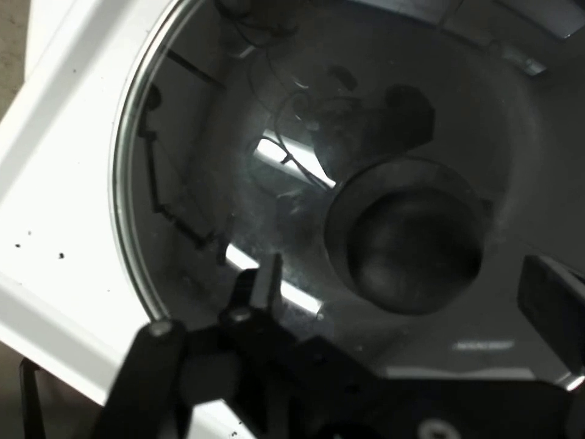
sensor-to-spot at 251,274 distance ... 14.4 cm
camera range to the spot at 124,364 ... 9.8 cm
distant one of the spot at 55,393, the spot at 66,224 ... the spot at 55,393
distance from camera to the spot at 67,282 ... 34.0 cm
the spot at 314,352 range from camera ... 9.4 cm
